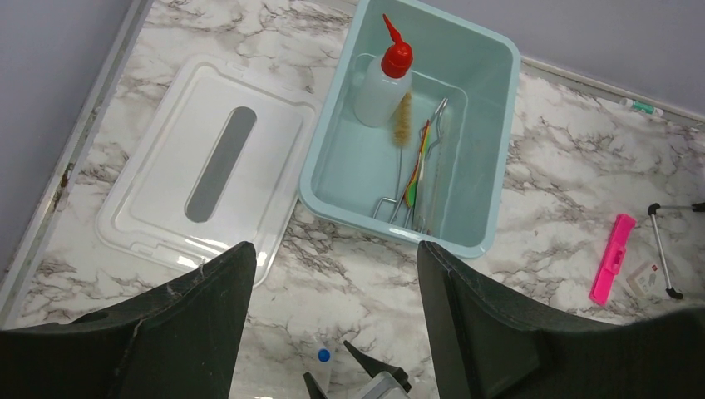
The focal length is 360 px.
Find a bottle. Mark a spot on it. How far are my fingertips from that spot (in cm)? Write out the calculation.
Where the fingertips would meet: pixel (338, 249), depth ≈ 14.9 cm
Bottle: pixel (385, 86), depth ≈ 45.3 cm
Ahead = object depth - fingertip depth = 45.3 - 14.9 = 30.4 cm
Right of the fingertips ≈ 4.4 cm
Down from the fingertips ≈ -16.6 cm
Total distance = √(ahead² + right² + down²) = √(30.4² + 4.4² + (-16.6)²) = 34.9 cm
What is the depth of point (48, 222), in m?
0.43
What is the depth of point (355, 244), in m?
0.50
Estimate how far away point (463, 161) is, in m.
0.49
